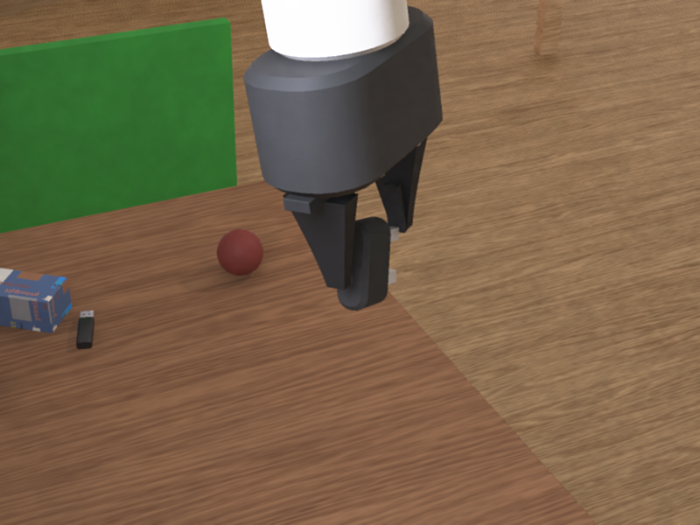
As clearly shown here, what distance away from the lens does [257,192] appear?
1.274 meters

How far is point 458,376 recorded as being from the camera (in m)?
0.995

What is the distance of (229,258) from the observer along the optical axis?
3.611ft

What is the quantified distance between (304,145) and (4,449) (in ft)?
1.779

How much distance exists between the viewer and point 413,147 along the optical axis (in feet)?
1.674

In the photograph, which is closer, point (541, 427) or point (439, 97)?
point (439, 97)

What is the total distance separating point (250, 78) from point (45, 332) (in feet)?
2.060

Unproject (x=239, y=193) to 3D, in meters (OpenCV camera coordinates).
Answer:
(-0.125, -0.077, 1.272)

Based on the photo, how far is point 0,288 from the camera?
1038 millimetres

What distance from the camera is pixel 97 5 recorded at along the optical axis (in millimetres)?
4542

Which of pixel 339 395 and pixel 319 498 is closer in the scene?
pixel 319 498

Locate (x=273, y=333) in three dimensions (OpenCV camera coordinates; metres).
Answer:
(-0.071, 0.066, 1.045)

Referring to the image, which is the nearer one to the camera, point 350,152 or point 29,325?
point 350,152

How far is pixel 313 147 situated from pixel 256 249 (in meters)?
0.641

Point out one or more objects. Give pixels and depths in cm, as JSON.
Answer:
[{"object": "charger", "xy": [369, 264], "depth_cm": 53.5}, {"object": "USB stick", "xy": [85, 330], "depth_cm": 103.1}]

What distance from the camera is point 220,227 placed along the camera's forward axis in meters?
1.207

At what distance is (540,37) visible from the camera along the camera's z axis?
413.2cm

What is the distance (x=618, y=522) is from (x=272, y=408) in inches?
54.56
